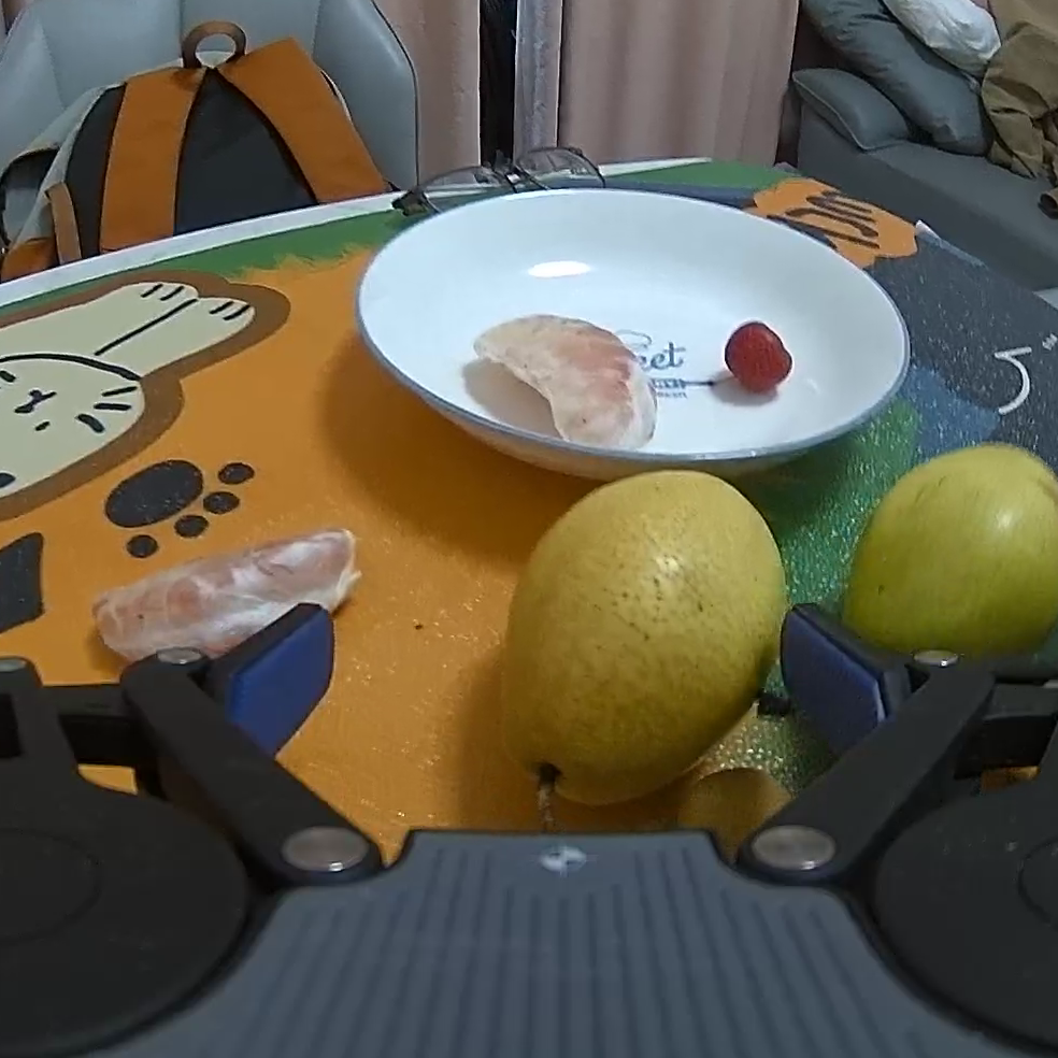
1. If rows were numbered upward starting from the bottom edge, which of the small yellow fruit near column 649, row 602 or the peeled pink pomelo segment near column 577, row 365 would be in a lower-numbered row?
The small yellow fruit
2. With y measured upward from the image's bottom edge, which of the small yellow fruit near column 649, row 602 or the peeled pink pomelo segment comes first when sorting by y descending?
The peeled pink pomelo segment
